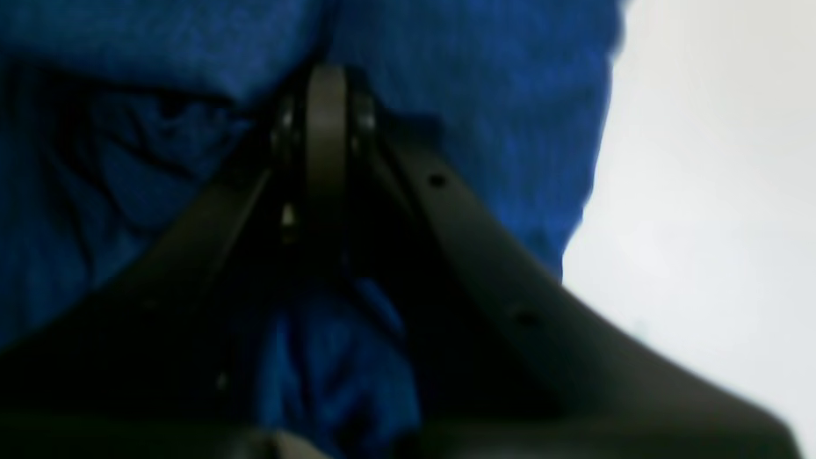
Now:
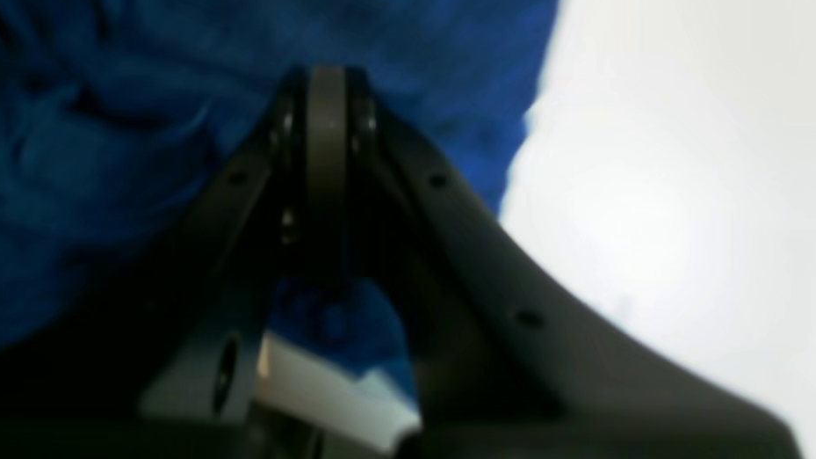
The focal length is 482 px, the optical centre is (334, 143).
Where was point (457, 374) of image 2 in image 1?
on the gripper
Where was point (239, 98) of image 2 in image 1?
hidden
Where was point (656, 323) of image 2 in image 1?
hidden
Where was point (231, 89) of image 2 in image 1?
hidden
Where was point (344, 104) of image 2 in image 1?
on the gripper
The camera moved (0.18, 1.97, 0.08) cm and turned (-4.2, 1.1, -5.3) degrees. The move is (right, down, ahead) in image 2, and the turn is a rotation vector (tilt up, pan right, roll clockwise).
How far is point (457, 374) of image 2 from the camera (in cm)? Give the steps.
In image 1: it moves with the camera, so can't triangulate
Estimated depth ≈ 6.5 cm
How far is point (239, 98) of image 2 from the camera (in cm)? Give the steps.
In image 1: hidden, so can't triangulate
Estimated depth ≈ 15.8 cm
